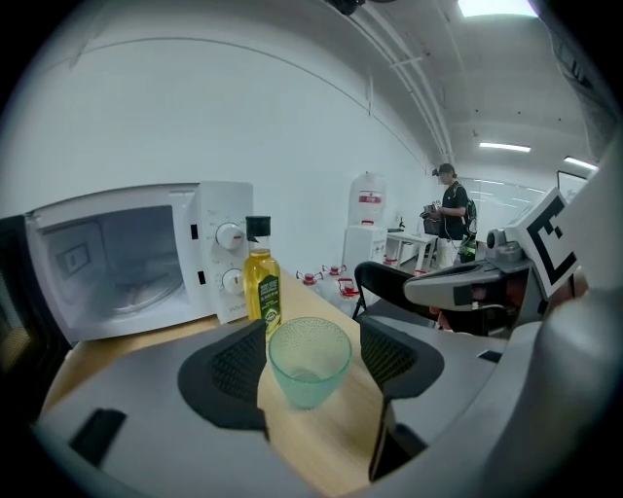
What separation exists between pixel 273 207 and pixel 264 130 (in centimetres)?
48.8

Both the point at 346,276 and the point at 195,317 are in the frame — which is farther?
the point at 346,276

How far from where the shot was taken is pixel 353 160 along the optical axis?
1242 millimetres

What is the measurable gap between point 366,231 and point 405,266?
7.261 ft

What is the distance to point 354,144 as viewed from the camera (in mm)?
1204

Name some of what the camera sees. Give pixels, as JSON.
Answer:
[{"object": "cup", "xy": [311, 361]}, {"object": "person", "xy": [451, 219]}]

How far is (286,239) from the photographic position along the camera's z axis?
3.306ft

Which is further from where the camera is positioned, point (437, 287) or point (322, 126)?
point (322, 126)

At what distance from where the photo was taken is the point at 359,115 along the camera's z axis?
1.159 meters

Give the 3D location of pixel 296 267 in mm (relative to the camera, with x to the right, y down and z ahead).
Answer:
(-125, 155, 1109)

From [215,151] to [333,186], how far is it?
2.876 ft

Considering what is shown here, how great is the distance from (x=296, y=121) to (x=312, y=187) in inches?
19.33

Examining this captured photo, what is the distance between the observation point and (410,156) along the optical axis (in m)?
2.064

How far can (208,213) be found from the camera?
0.583ft

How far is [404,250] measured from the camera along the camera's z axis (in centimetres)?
252.8

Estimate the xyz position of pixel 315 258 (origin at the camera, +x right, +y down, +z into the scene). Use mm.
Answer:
(25, 88, 1210)

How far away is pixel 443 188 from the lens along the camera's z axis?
3352mm

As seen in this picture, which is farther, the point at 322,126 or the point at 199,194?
the point at 322,126
